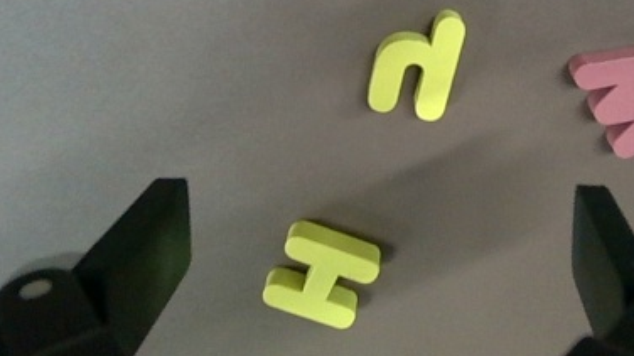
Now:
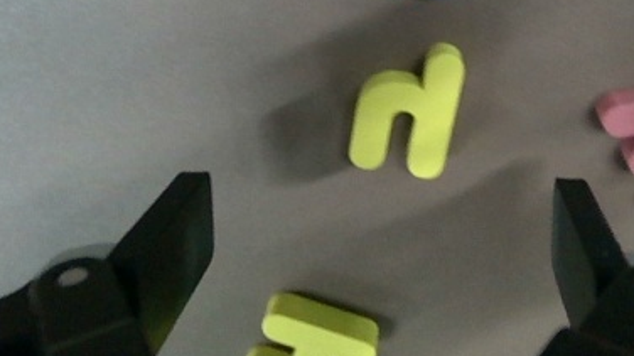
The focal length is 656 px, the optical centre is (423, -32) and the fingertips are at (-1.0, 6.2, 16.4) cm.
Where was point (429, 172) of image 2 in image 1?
[432, 116]
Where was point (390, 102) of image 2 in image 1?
[403, 56]
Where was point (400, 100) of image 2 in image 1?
[412, 55]
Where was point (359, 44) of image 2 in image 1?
[380, 7]
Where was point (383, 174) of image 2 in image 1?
[394, 116]
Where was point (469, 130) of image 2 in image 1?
[466, 81]
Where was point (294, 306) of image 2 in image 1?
[311, 231]
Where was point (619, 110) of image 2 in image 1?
[587, 68]
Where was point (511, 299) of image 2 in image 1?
[495, 228]
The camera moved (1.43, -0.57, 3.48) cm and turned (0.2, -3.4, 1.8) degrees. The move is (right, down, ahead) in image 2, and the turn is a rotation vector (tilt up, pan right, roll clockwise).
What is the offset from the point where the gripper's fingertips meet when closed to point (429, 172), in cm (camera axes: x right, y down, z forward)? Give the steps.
In image 1: (432, 116)
Lens distortion: small
With the camera's turn undone = (432, 116) rotated by (-0.2, 3.4, -1.8) degrees = (476, 118)
Parallax in y = 118 − 172 = -54 px
Pixels from centre = 118 − (-32) = 150 px
Depth = (focal length × move down − pixels from centre × move ahead) ÷ parallax = (656 × (-0.57) − 150 × 3.48) ÷ (-54) = (-373.92 − 522) ÷ (-54) = -895.92 ÷ (-54) = 16.6 cm
Right of the camera = (x − centre x) × depth ÷ focal length = (429 − 423) × 16.6 ÷ 656 = 0.2 cm
Down from the camera = (y − centre y) × depth ÷ focal length = (172 − (-32)) × 16.6 ÷ 656 = 5.2 cm
Offset = (right, down, depth) − fingertips = (0.2, 5.2, 16.6) − (-1.0, 6.2, 16.4) = (1.2, -1.0, 0.2) cm
If I closed now, would that point be between the fingertips? yes
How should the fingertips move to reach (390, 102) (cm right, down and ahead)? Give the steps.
In image 1: (403, 56)
Lens distortion: small
With the camera's turn undone = (403, 56) rotated by (-0.2, 3.4, -1.8) degrees = (445, 58)
Parallax in x = 445 − 390 = 55 px
Pixels from centre = 445 − 423 = 22 px
Depth = (focal length × move right − pixels from centre × move ahead) ÷ parallax = (656 × 1.43 − 22 × 3.48) ÷ 55 = (938.08 − 76.56) ÷ 55 = 861.52 ÷ 55 = 15.7 cm
Right of the camera = (x − centre x) × depth ÷ focal length = (390 − 423) × 15.7 ÷ 656 = -0.8 cm
Down from the camera = (y − centre y) × depth ÷ focal length = (102 − (-32)) × 15.7 ÷ 656 = 3.2 cm
Offset = (right, down, depth) − fingertips = (-0.8, 3.2, 15.7) − (-1.0, 6.2, 16.4) = (0.2, -3.0, -0.7) cm
If I closed now, would that point be between the fingertips? no
